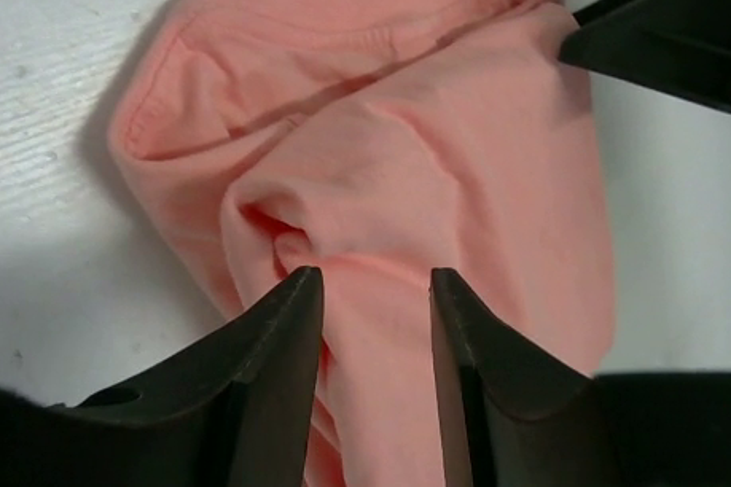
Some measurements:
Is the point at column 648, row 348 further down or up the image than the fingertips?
Down

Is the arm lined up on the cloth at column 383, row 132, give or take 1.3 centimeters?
No

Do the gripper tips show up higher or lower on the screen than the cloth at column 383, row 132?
Lower

